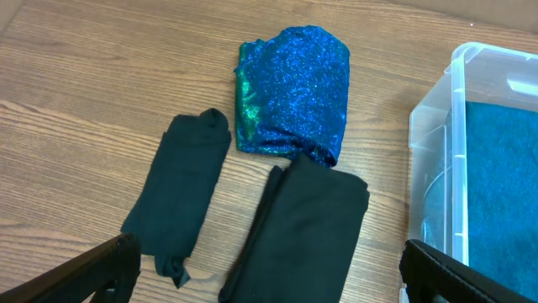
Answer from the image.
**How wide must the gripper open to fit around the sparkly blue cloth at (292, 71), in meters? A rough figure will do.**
0.16 m

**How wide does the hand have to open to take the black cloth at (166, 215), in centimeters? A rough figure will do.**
9 cm

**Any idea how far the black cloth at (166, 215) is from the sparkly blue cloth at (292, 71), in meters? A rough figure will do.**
0.25 m

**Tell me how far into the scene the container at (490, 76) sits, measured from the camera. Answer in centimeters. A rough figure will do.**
35 cm

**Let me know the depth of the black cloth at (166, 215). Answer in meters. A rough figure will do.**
0.35 m

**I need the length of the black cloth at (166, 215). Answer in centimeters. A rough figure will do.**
19 cm

